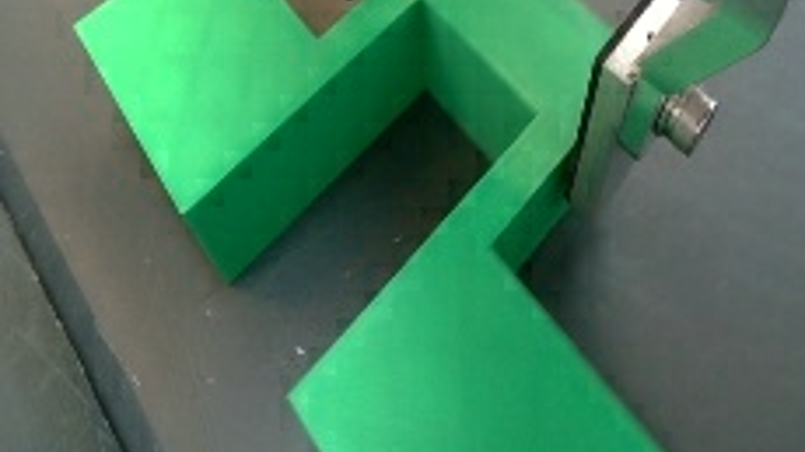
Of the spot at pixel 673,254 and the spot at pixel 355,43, the spot at pixel 355,43 is higher.
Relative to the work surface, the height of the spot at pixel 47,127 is 0 mm.
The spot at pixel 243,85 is 30 mm above the work surface.
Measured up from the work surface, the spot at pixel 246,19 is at 30 mm.
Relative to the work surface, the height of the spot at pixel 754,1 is 72 mm.
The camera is 136 mm above the work surface.
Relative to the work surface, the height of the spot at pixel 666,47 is 57 mm.
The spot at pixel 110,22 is 30 mm above the work surface.
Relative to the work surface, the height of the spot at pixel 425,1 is 30 mm.
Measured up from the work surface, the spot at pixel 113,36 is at 31 mm.
